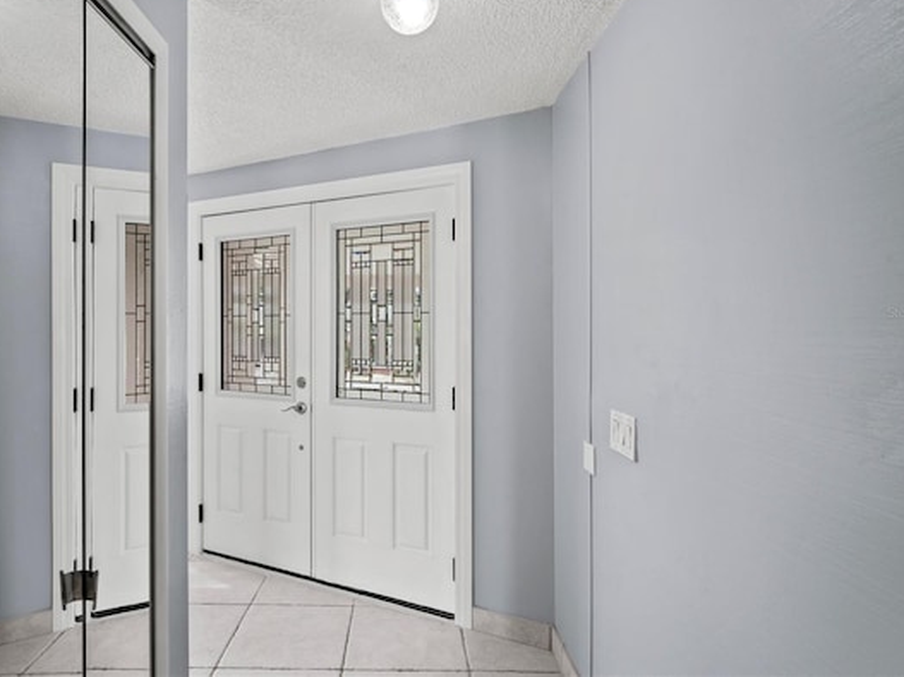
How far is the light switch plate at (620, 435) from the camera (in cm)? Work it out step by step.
Edge pixels: (611, 409), (635, 461)
Physical size ~ 17.5 cm
Size in pixels = sqrt((635 - 611)**2 + (461 - 409)**2) = 57 px
Focal length ~ 560 px
Depth = focal length * physical size / size in pixels = 560 * 17.5 / 57 = 171.9 cm
